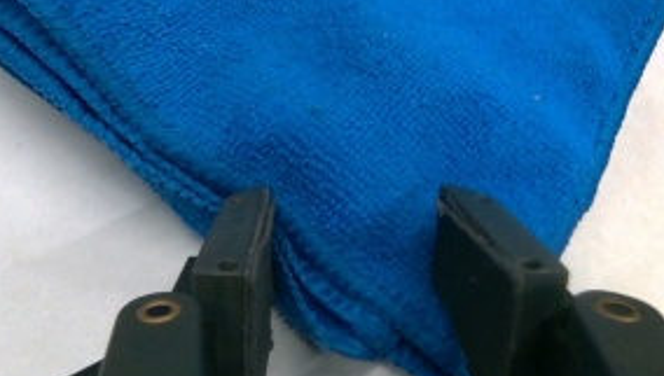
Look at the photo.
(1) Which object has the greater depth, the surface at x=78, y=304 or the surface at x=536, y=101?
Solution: the surface at x=536, y=101
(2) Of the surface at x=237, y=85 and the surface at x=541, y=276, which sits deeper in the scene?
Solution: the surface at x=237, y=85
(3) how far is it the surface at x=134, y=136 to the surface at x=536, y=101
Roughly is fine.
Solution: 4 inches
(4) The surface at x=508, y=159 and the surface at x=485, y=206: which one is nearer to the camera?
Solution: the surface at x=485, y=206
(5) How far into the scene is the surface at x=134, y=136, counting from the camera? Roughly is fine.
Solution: 4 inches
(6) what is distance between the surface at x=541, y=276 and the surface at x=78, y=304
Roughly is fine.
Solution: 3 inches
